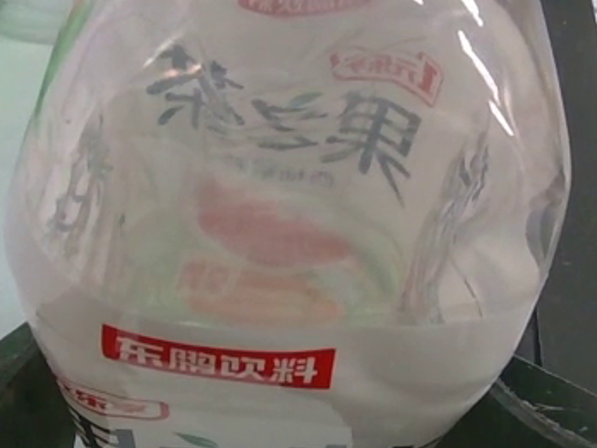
Question: Quick one: depth of pixel (354, 443) (metres)? Answer in a sentence.
Answer: It's 0.096 m away.

Question: Tell me the distance from the viewpoint to pixel (222, 133). Give it in metres. Tell me briefly.
Answer: Around 0.087 m.

Question: What's the depth to pixel (172, 278) (metres)? Answer in a sentence.
Answer: It's 0.078 m away.

Question: Checking: how far is pixel (114, 395) from my camera right now (metres)? Tell me briefly.
Answer: Estimated at 0.088 m.

Question: Kindly provide the distance between pixel (222, 133) and pixel (354, 443). Give it in metres. Answer in a sentence.
Answer: They're about 0.048 m apart.

Question: please estimate depth for pixel (409, 431)
Give it in metres. Tell me briefly.
Answer: 0.094 m or so.

Question: How far back from the lens is pixel (409, 268) (metres)? Tell me briefly.
Answer: Approximately 0.085 m.

Question: Give an estimate of the distance between pixel (409, 431) and pixel (223, 230). Give it in metres. Answer in a sentence.
Answer: That's roughly 0.039 m.

